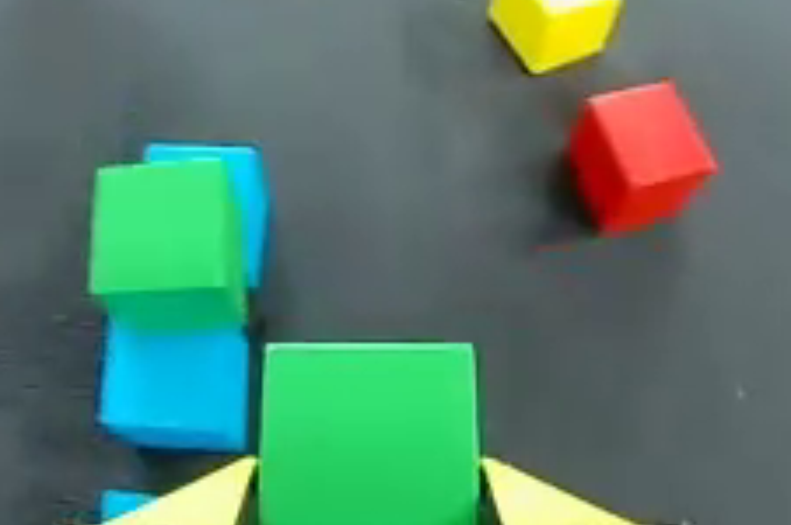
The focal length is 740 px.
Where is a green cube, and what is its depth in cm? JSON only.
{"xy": [369, 421], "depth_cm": 10.4}
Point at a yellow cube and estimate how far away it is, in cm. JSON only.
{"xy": [554, 1], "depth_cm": 22.2}
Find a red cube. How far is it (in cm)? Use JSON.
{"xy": [638, 155], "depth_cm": 19.7}
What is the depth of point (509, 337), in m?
0.204
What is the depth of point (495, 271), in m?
0.214
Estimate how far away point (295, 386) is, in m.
0.106
